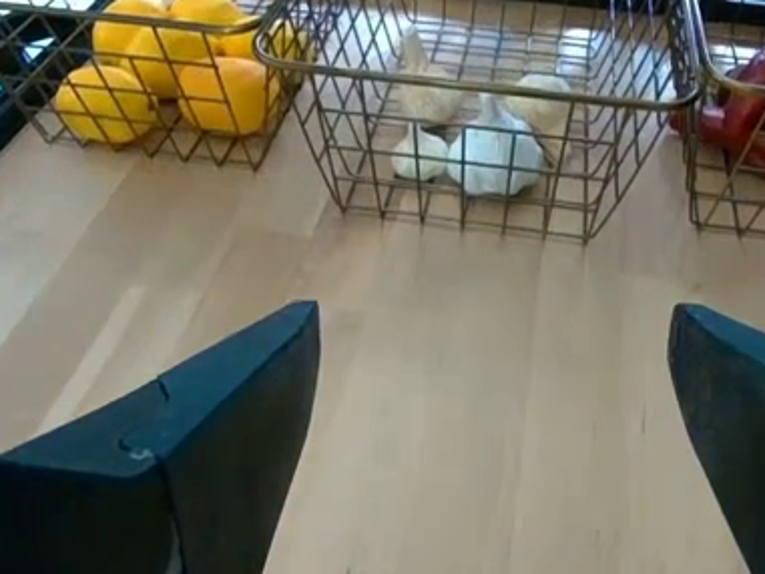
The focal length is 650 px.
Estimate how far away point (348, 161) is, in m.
0.44
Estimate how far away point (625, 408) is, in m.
0.32
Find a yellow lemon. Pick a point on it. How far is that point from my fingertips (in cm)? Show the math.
Where the fingertips would meet: pixel (495, 336), depth ≈ 11.0 cm
Yellow lemon: pixel (105, 113), depth ≈ 42.7 cm
Forward = object depth - fingertip depth = 42.7 - 11.0 = 31.7 cm
Right of the fingertips ≈ -22.8 cm
Down from the fingertips ≈ -9.1 cm
Straight-line distance = sqrt(forward^2 + right^2 + down^2) = sqrt(31.7^2 + (-22.8)^2 + (-9.1)^2) = 40.1 cm
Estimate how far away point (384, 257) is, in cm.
38.3
